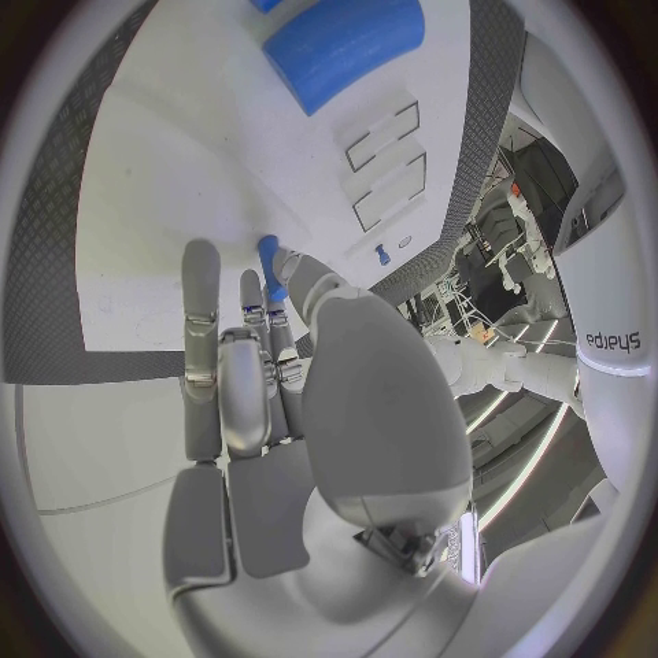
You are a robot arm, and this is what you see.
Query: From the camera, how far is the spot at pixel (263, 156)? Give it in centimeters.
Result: roughly 8.7 cm
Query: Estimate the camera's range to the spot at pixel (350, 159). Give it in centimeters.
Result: roughly 10.2 cm
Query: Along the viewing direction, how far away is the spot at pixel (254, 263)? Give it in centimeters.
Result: roughly 15.7 cm
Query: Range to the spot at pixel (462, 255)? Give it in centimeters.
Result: roughly 143.3 cm
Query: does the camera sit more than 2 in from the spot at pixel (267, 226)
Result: yep
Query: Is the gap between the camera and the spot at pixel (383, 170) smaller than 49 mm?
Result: nope
